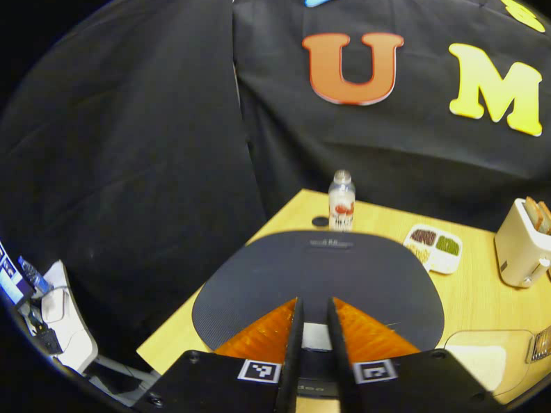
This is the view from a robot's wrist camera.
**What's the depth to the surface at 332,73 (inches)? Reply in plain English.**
The z-distance from the camera to the surface at 332,73 is 22.0 inches.

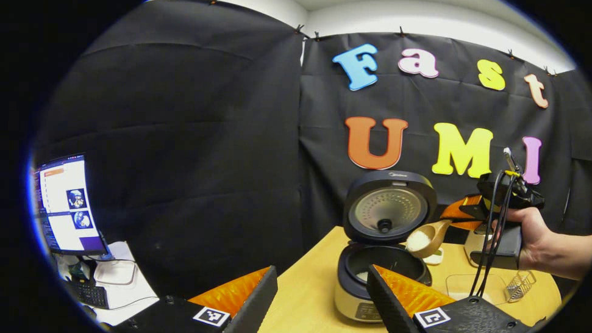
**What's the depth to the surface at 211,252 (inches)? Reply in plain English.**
The z-distance from the camera to the surface at 211,252 is 29.3 inches.

